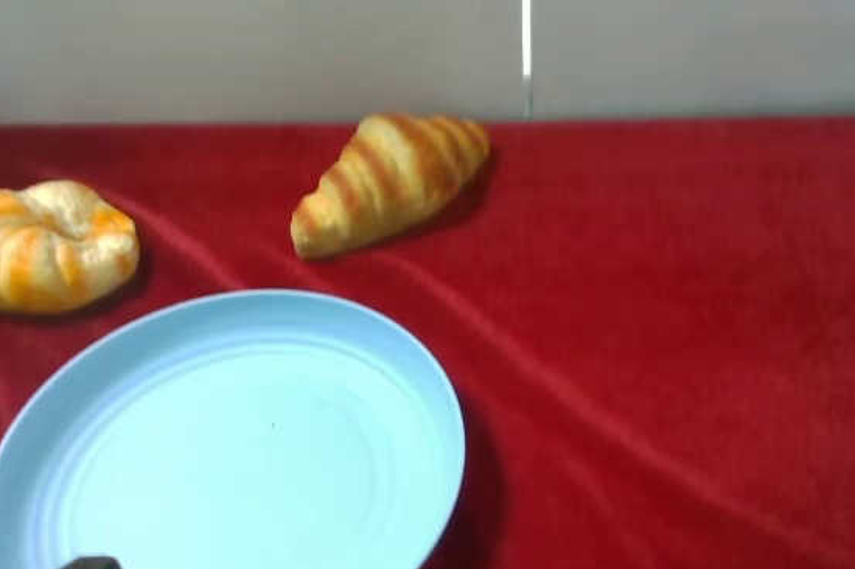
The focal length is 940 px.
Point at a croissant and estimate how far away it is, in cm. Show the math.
Location: (392, 182)
Opposite edges: (363, 118), (405, 230)
Span in the image = √((405 − 363)² + (230 − 118)²) = 120 px
Actual span ≈ 7.6 cm
Depth = focal length × actual span / span in the image = 940 × 7.6 / 120 = 59.5 cm
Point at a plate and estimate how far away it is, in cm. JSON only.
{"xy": [226, 484], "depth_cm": 46.8}
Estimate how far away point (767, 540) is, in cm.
43.5
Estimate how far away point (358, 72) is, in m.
0.688
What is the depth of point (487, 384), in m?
0.506
